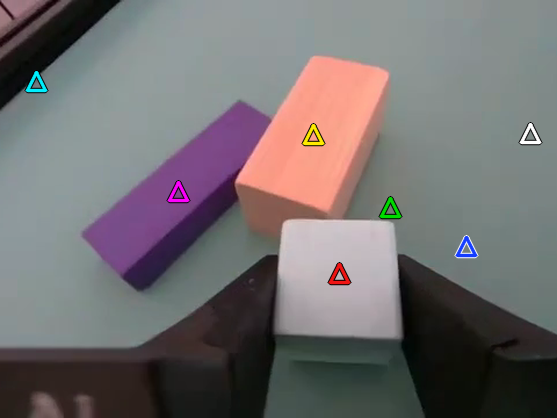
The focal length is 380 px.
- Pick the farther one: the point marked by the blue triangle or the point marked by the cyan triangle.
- The point marked by the cyan triangle
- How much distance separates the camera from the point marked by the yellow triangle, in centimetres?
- 11.8 cm
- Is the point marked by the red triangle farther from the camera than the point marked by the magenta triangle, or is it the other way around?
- The point marked by the magenta triangle
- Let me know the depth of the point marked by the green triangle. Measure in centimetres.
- 13.3 cm
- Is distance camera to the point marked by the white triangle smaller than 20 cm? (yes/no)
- Yes
